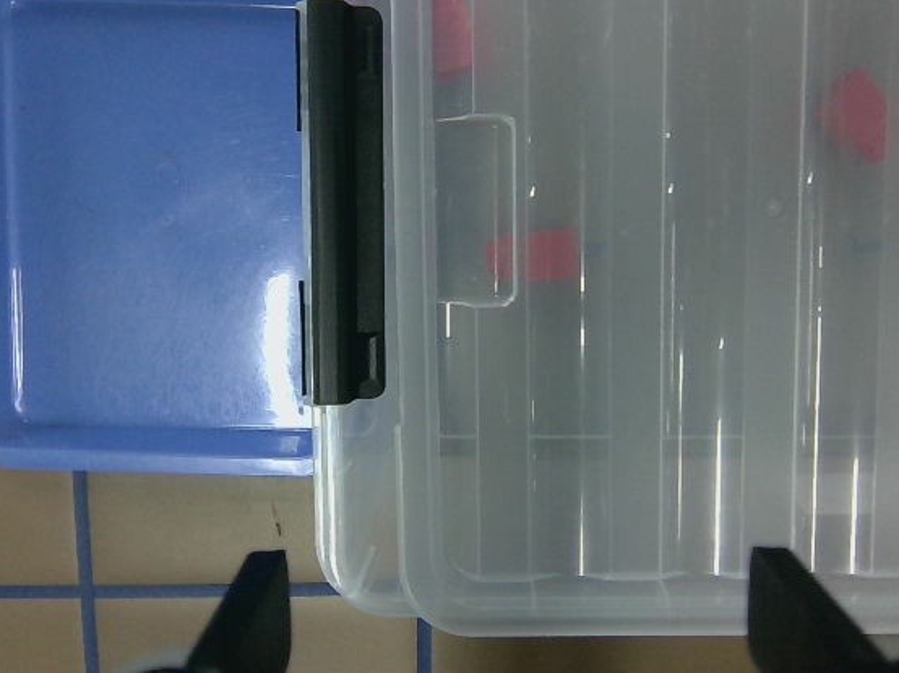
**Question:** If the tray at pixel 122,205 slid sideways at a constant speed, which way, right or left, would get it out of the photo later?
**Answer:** right

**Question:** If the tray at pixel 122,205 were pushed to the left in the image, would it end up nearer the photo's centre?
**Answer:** no

